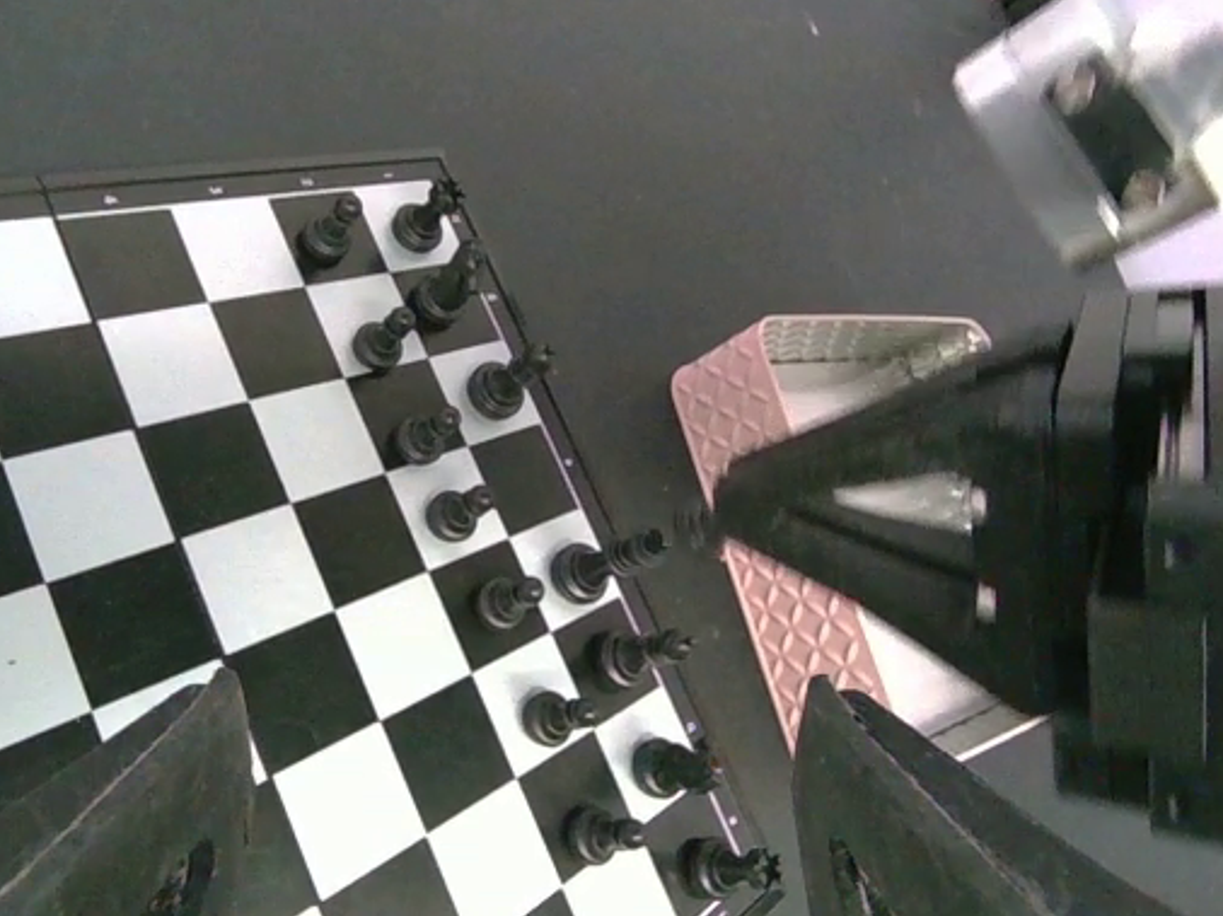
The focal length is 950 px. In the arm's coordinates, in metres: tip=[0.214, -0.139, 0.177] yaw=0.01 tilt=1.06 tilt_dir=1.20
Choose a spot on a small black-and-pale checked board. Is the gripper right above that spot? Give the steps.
Small black-and-pale checked board: at (73, 462)
Where the gripper would land: (145, 833)
Offset right in the picture: about -0.032 m
Offset up in the picture: about 0.083 m
Picture right, in the arm's axes = (cos(yaw), sin(yaw)) = (cos(0.01), sin(0.01)) = (1.000, 0.010)
Picture up, in the arm's axes = (-sin(yaw), cos(yaw)) = (-0.010, 1.000)
Move = offset right * picture right + offset up * picture up = -0.032 * (1.000, 0.010) + 0.083 * (-0.010, 1.000) = (-0.033, 0.083) m
New position = tip + move = (0.214, -0.139) + (-0.033, 0.083) = (0.181, -0.056) m
Distance to move = sqrt((-0.033)^2 + 0.083^2) = 0.089 m
Lined up (within 0.02 m)? 0.089 >= 0.02, so no
